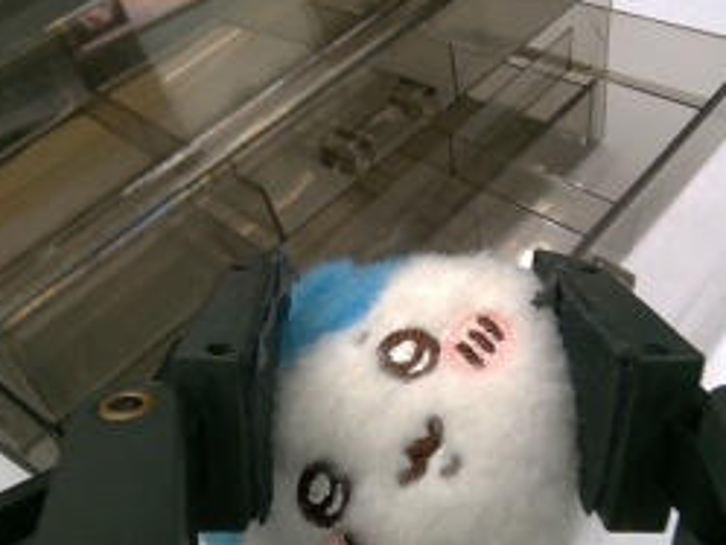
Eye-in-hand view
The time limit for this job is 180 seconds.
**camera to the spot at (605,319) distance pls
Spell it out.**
Eighty-three millimetres

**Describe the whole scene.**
Two black gripper jaws hold a white plush toy with a blue patch, embroidered eyes and a pink cheek. Behind it is a tinted, transparent plastic unit that looks like a set of drawers. A white surface shows at the right side.

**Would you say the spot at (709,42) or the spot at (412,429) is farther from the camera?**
The spot at (709,42)

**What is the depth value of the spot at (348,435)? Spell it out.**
Eighty-five millimetres

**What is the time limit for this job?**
180 seconds

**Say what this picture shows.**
A black gripper holds a fluffy white and blue plush toy in front of a see-through, smoky plastic container with compartments.

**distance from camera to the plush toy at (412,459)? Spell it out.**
Eighty-three millimetres

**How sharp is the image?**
The image is somewhat soft and low in resolution, but the main objects are still easy to make out.

